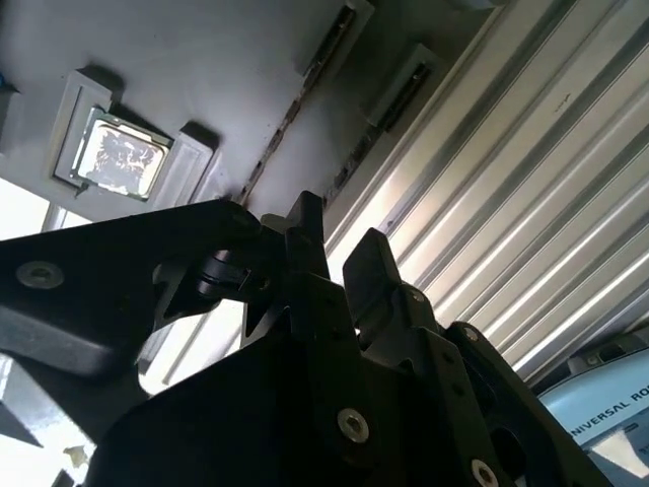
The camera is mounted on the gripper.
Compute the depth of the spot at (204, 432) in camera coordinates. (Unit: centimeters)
6.0 centimeters

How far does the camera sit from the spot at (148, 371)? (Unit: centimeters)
27.1 centimeters

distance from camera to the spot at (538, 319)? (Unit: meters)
0.256 meters

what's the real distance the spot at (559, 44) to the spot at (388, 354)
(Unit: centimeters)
16.6 centimeters

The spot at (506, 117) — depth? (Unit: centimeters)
19.5 centimeters

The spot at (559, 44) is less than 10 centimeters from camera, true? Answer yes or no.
No

